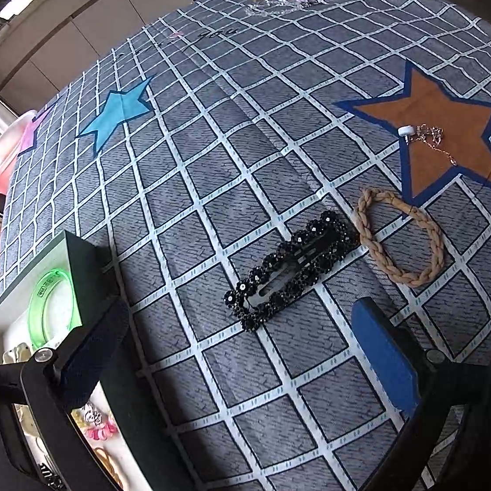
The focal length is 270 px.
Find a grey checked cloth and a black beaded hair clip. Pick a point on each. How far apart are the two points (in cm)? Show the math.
Grey checked cloth: at (244, 147), depth ~ 19.8 cm
Black beaded hair clip: at (313, 250), depth ~ 14.5 cm
Difference in the image plane ~ 8.0 cm
Depth difference = 19.8 - 14.5 = 5.3 cm
Distance = sqrt(difference in the image plane**2 + depth difference**2) = sqrt(8.0**2 + 5.3**2) = 9.6 cm
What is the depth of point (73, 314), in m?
0.17
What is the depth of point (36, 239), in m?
0.25
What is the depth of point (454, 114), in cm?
15.2
